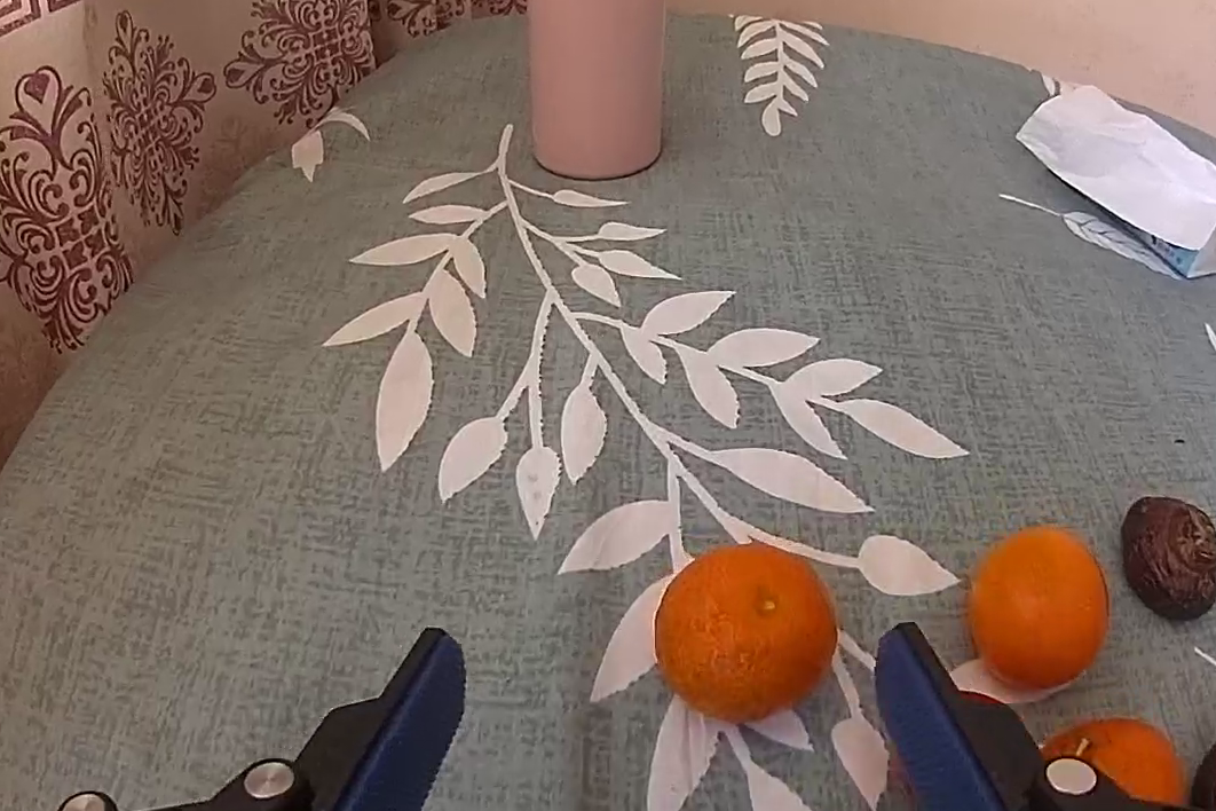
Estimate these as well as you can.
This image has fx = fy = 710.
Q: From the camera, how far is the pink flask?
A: That's 26.0 centimeters.
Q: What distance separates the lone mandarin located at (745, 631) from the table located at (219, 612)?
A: They're about 13.1 centimeters apart.
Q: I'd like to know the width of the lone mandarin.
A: Maybe 3.9 centimeters.
